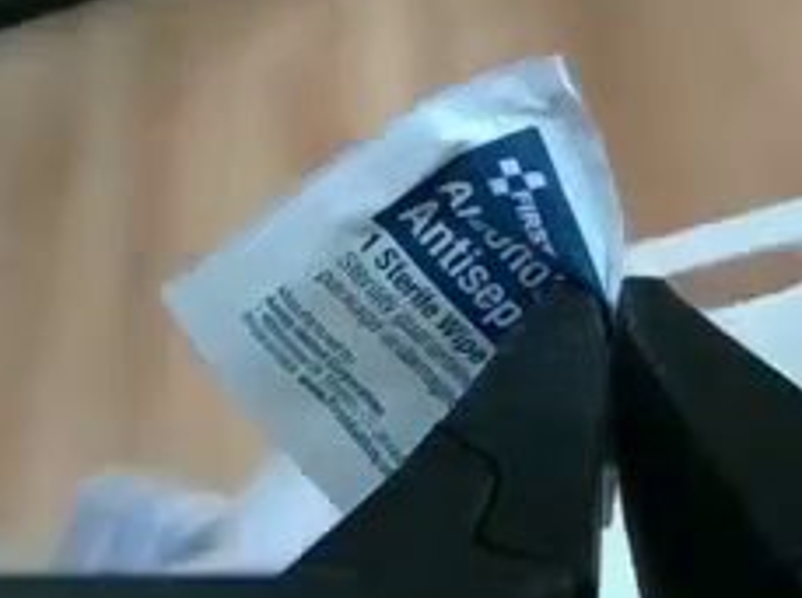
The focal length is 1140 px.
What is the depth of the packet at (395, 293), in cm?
12.6
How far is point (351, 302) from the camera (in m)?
0.119
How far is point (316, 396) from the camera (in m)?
0.122
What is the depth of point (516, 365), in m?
0.086
